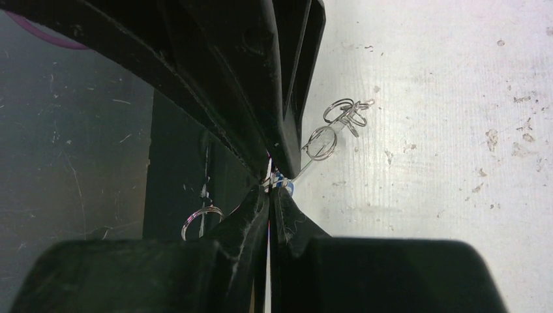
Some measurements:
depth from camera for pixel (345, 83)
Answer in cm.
30.4 cm
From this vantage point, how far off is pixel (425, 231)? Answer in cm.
27.5 cm
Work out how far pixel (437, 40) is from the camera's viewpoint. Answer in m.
0.296 m
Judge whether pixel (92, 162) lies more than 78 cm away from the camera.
no
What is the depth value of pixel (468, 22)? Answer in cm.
29.3 cm
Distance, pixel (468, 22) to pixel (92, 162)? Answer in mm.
448 mm
